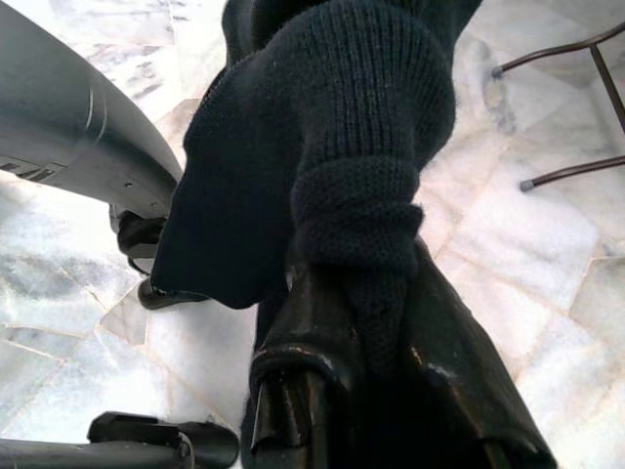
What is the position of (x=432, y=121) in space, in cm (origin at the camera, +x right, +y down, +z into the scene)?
(2.2, -2.0, 7.4)

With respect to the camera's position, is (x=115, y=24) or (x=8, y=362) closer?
(x=8, y=362)

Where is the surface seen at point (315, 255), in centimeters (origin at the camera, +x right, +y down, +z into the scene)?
(0.0, 0.4, 6.4)

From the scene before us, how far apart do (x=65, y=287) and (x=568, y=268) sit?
3.415ft

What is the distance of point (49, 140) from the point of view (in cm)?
24.8

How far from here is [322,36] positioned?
0.068 meters

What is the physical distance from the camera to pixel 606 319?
0.809 meters

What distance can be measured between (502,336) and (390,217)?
32.74 inches

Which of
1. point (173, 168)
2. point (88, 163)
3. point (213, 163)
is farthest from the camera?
point (173, 168)

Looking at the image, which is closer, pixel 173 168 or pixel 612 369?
pixel 173 168

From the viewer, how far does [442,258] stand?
0.849 m

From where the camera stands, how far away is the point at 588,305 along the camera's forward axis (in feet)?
2.695

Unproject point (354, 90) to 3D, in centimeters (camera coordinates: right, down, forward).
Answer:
(0.7, -2.3, 6.6)

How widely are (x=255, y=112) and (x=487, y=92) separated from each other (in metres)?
1.151

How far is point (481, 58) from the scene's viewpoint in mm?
1144

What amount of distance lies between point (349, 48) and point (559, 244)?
98.0cm

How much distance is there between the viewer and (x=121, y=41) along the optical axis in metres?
1.071

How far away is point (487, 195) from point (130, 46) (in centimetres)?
101.1

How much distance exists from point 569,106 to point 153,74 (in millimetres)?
1117

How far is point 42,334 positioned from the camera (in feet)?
2.332

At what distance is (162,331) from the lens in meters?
0.726

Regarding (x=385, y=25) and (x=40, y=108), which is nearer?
(x=385, y=25)

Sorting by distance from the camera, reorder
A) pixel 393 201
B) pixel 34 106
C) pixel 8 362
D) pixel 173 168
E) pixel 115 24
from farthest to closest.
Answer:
pixel 115 24 > pixel 8 362 > pixel 173 168 > pixel 34 106 > pixel 393 201
